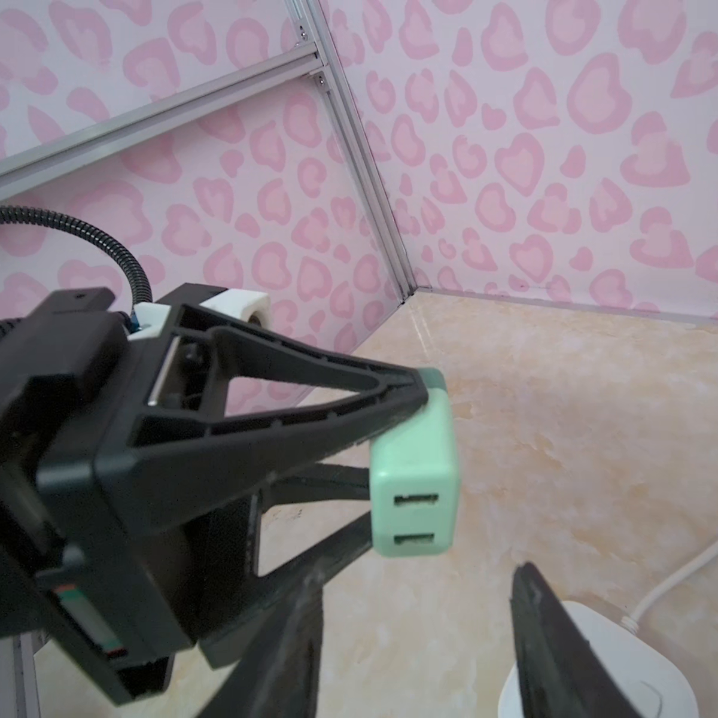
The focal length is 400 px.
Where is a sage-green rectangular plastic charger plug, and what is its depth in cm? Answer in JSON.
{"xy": [413, 474], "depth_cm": 10.8}
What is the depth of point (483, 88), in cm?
52.6
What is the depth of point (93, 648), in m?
0.099
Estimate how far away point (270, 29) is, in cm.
58.8
